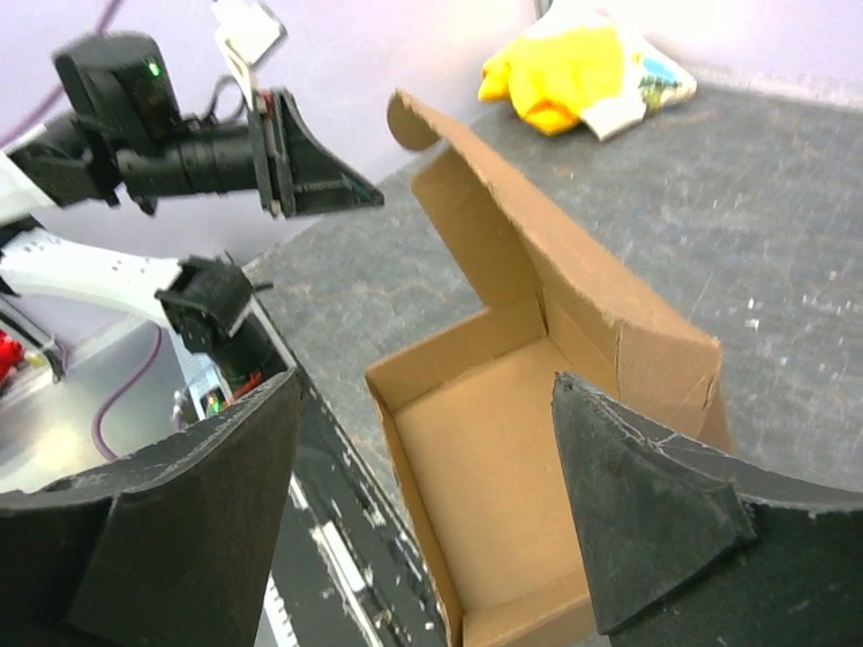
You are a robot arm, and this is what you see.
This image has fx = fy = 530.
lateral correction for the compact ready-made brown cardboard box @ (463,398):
Right
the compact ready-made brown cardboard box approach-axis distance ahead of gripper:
19cm
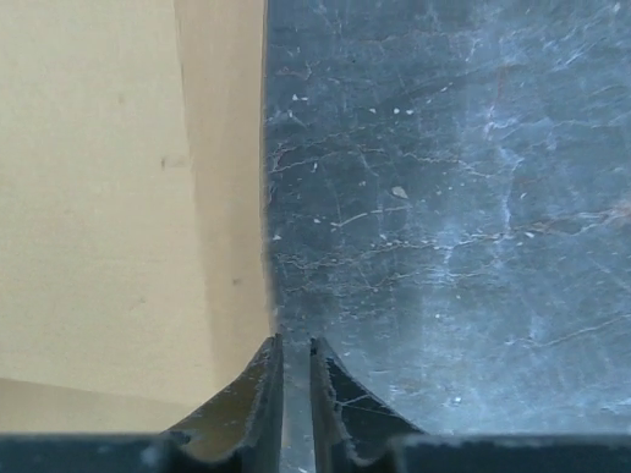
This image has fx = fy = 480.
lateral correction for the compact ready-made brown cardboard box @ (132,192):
Left
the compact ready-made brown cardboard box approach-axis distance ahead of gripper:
8cm
